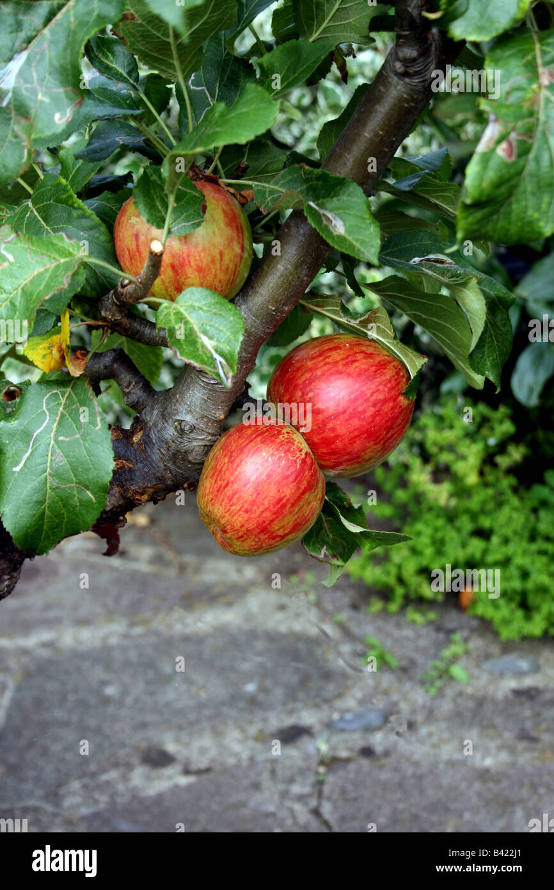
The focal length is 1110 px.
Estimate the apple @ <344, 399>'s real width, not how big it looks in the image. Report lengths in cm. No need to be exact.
7 centimetres

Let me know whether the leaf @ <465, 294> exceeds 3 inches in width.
no

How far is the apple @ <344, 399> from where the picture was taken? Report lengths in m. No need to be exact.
0.55 metres

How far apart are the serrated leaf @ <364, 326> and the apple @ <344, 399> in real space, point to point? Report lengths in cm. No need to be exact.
4 centimetres

